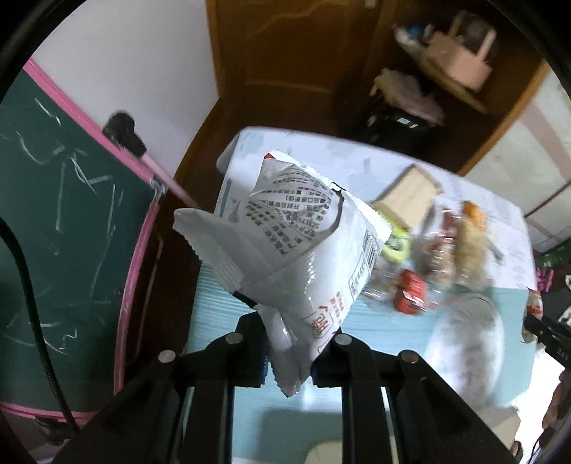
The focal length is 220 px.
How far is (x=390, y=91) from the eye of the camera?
0.711 meters

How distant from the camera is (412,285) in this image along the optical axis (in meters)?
0.187

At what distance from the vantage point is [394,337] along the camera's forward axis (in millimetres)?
197

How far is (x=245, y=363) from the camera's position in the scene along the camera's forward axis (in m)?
0.067

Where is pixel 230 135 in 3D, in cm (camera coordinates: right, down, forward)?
(-31.2, -62.4, 114.8)

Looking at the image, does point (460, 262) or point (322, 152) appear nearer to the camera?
point (460, 262)

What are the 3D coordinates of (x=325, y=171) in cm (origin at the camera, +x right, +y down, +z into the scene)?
(5.3, -9.0, 26.5)

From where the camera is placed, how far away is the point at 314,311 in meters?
0.074

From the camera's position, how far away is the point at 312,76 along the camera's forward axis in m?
0.990

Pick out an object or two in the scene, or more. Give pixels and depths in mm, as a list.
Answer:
- crumpled white snack bag (303,243): 80 mm
- table (228,311): 201 mm

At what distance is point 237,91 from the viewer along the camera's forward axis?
113.4 cm

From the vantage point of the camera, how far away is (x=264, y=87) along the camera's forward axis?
3.600ft

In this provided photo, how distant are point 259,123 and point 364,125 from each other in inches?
24.57

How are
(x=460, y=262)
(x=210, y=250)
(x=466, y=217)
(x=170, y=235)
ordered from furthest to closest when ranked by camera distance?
(x=170, y=235)
(x=466, y=217)
(x=460, y=262)
(x=210, y=250)

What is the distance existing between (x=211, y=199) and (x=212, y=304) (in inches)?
34.30

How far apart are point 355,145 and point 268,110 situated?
3.978 feet

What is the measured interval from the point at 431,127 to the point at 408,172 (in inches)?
31.44

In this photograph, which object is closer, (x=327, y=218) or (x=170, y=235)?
(x=327, y=218)
